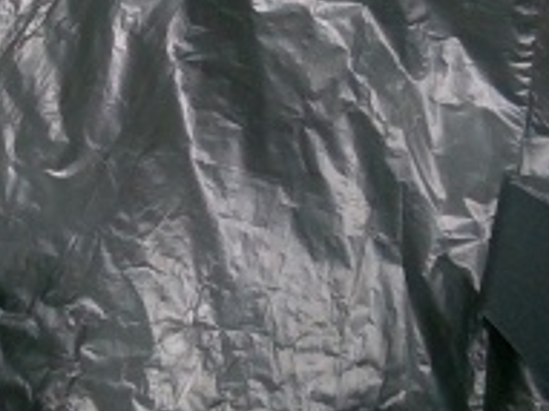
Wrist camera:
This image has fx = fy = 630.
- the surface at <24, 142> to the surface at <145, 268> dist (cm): 3.3
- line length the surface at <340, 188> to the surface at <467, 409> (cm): 4.0
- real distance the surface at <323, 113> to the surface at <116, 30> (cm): 4.4
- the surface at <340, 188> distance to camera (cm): 11.6
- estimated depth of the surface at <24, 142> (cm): 11.1
